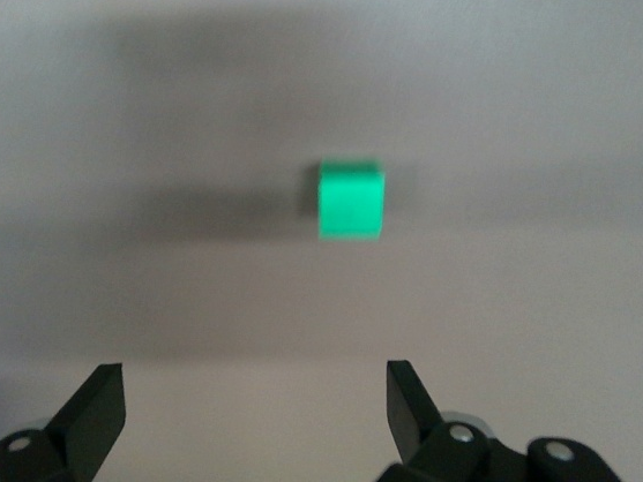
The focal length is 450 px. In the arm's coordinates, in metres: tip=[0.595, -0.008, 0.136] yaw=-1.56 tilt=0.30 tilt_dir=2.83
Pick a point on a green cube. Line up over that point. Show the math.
Green cube: pixel (350, 185)
Spot straight below the gripper: (287, 215)
Gap right in the picture ≈ 0.038 m
Gap up in the picture ≈ 0.033 m
Picture right, in the arm's axes = (cos(yaw), sin(yaw)) = (cos(-1.56), sin(-1.56)) = (0.011, -1.000)
Picture up, in the arm's axes = (-sin(yaw), cos(yaw)) = (1.000, 0.011)
Move = gap right × picture right + gap up × picture up = 0.038 × (0.011, -1.000) + 0.033 × (1.000, 0.011) = (0.033, -0.038) m
Target = tip + move = (0.595, -0.008) + (0.033, -0.038) = (0.628, -0.046) m
Length of the move = √(0.033² + (-0.038)²) = 0.050 m
Lined up already (within 0.02 m)? 0.050 ≥ 0.02, so no
